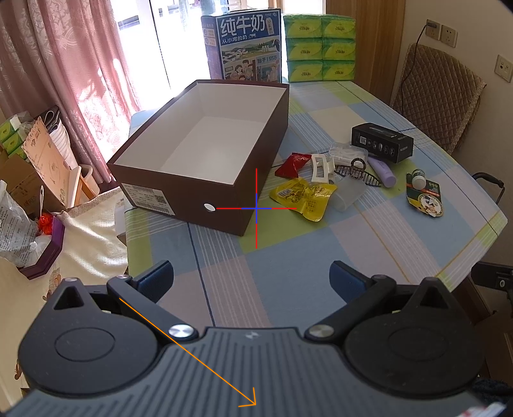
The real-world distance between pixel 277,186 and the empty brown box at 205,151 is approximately 196 mm.
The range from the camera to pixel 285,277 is 327 mm.
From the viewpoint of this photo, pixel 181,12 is 1346 mm away.
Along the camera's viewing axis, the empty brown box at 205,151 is 531 mm out.
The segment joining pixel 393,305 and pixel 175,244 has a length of 354 mm.
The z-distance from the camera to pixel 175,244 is 379 mm.
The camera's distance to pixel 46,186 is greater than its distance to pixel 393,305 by 694 mm.
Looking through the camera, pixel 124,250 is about 687 mm away.
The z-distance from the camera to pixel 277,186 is 450 mm.
